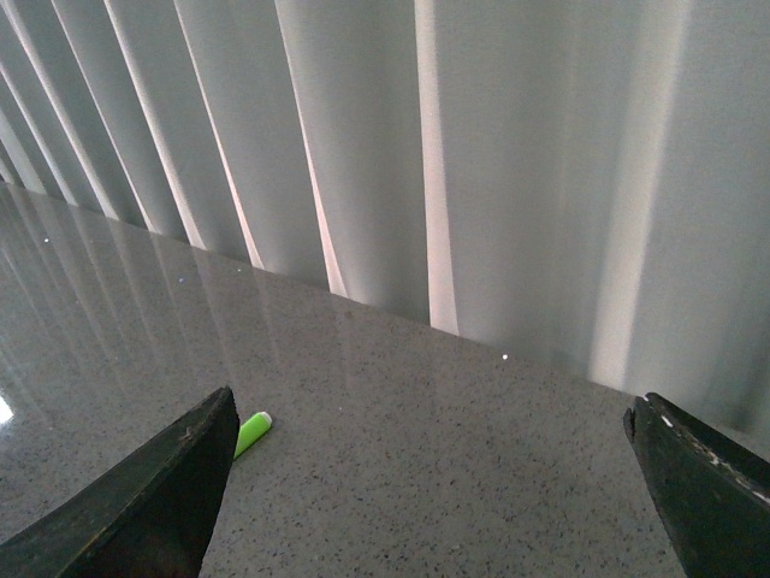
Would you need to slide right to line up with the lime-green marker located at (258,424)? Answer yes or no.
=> no
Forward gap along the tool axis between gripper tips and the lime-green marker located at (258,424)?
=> 204 millimeters
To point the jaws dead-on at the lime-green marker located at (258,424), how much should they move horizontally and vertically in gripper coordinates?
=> 111 millimeters left, 213 millimeters down
